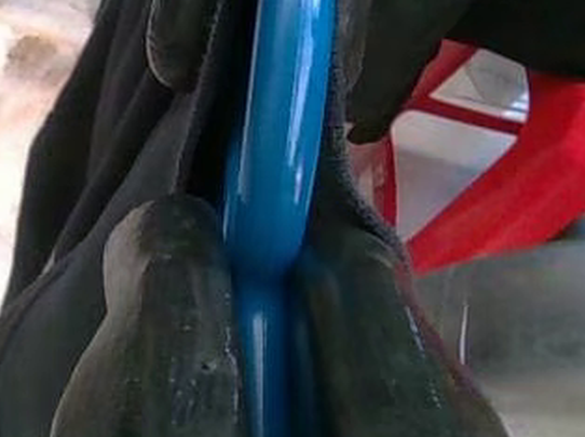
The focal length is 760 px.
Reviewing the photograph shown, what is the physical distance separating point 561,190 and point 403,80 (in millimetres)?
182

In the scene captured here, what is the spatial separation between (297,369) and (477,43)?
2.377 feet

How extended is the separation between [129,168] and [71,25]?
98.7cm

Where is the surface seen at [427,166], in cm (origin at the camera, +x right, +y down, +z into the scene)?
(17.8, -7.1, 104.8)

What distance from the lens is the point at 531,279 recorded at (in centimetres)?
36.3

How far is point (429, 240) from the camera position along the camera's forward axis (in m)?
0.891

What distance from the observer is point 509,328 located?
35.9cm

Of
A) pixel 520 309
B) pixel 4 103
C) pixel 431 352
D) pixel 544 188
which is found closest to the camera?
pixel 431 352

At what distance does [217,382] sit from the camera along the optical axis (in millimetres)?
62

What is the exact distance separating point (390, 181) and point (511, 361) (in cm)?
56.1

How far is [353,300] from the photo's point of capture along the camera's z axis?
7.5 centimetres

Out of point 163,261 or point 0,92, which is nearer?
point 163,261

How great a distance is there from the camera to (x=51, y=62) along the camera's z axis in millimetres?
1003

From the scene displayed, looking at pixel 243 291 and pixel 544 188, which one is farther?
pixel 544 188

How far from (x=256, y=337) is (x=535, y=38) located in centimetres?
70.6

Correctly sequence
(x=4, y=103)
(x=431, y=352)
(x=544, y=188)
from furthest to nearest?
(x=4, y=103) > (x=544, y=188) > (x=431, y=352)

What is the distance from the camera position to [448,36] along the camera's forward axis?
754 mm

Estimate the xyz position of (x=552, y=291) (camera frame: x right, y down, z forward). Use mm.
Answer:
(112, 31, 353)

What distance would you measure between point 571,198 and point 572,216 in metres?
0.026

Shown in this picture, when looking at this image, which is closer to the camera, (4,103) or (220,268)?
(220,268)

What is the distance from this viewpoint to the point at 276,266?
0.083 metres

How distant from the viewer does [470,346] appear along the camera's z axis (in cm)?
37.1

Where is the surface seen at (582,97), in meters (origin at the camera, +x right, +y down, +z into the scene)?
(0.259, -0.111, 0.722)
